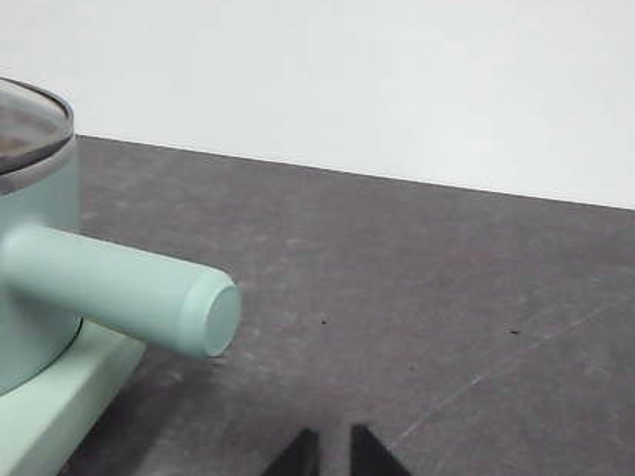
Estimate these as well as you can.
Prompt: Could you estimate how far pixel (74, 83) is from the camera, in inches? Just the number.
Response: 30.0

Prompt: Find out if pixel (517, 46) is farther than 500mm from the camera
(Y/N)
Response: Y

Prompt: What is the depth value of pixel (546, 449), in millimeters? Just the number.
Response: 348

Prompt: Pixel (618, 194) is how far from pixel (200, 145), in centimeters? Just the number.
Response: 44.0

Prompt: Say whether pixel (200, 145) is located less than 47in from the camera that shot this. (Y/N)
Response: Y

